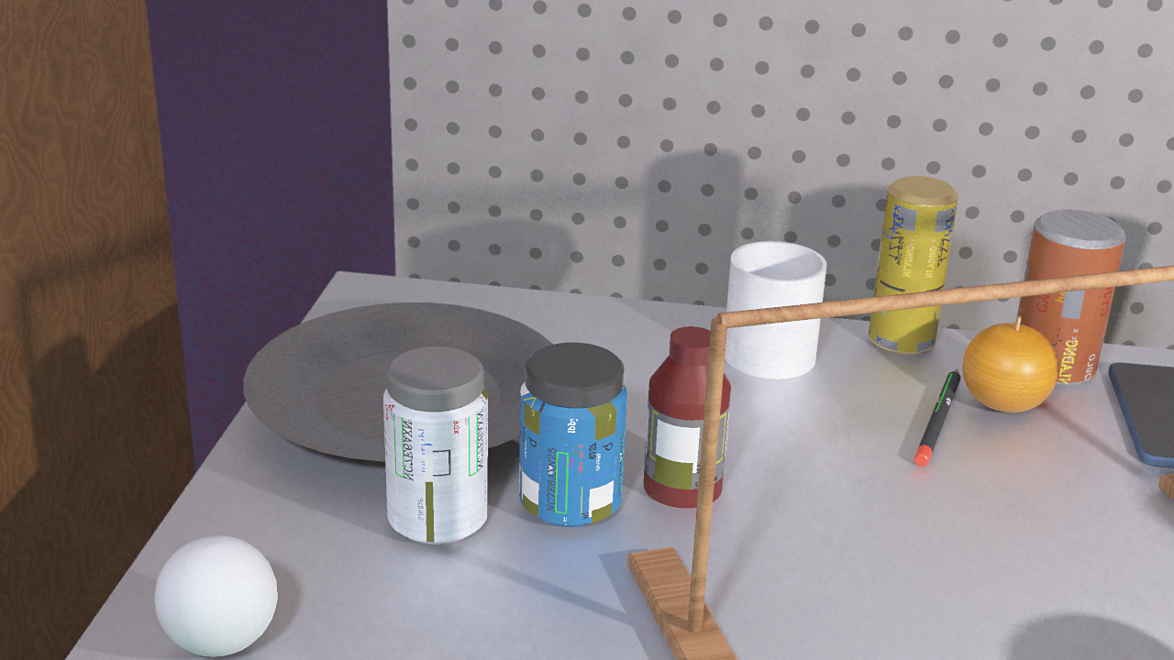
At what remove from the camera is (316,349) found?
1140 mm

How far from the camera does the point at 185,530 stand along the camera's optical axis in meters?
0.950

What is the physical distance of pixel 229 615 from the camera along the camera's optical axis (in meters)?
0.810

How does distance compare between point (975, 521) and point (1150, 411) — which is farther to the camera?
point (1150, 411)

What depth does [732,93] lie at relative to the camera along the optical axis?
55.12 inches

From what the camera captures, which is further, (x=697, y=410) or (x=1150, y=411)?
(x=1150, y=411)

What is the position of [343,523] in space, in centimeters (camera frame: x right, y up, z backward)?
(-15.6, -12.4, -96.1)

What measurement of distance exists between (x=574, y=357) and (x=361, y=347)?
0.863 ft

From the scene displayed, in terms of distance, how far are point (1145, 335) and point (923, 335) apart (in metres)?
0.387

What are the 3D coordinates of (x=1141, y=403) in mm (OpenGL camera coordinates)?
(411, -55, -1114)

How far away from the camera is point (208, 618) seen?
807 mm

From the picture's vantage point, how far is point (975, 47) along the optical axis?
4.418 ft

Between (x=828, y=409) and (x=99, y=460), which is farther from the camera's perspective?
(x=99, y=460)

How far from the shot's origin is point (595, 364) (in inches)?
37.10

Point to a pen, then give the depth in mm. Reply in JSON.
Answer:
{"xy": [937, 419], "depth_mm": 1081}

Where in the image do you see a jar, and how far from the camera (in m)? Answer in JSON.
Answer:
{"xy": [572, 434], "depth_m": 0.926}

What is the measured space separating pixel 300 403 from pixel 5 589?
0.251 m

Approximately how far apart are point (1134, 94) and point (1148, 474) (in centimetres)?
44.5

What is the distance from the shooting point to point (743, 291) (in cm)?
112.7
